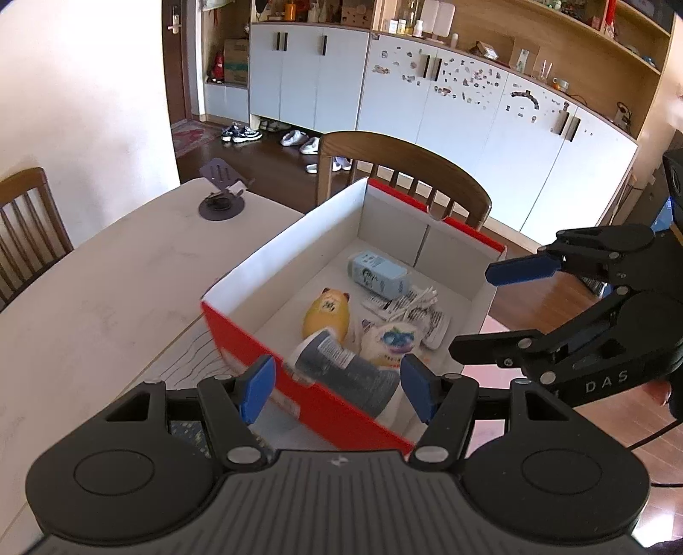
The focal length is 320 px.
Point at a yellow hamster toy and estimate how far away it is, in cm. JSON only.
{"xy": [326, 314], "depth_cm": 32.3}
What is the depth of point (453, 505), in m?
0.044
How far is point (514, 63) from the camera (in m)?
1.254
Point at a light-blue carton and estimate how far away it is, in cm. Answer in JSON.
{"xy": [375, 274], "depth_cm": 37.9}
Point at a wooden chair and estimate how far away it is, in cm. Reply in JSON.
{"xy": [398, 153], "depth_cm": 69.5}
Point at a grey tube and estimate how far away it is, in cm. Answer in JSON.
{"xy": [345, 371], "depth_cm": 26.4}
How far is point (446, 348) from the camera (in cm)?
36.0
